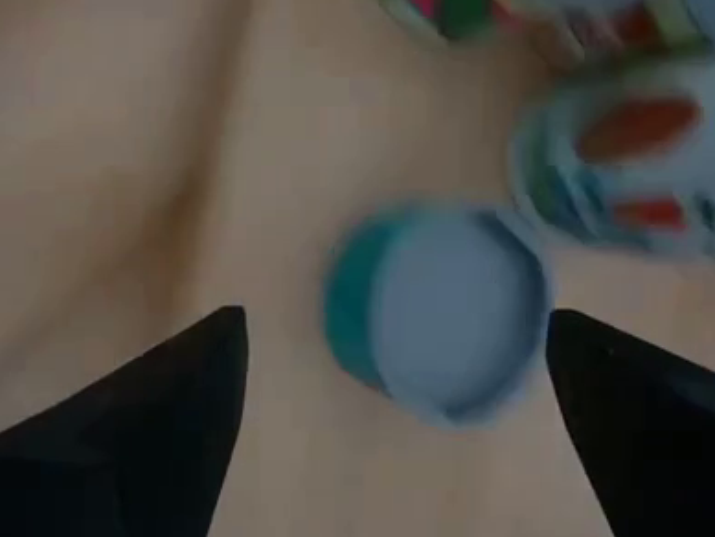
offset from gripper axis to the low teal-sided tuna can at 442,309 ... 2 centimeters right, then 3 centimeters down.
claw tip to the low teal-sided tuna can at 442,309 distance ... 8 centimeters.
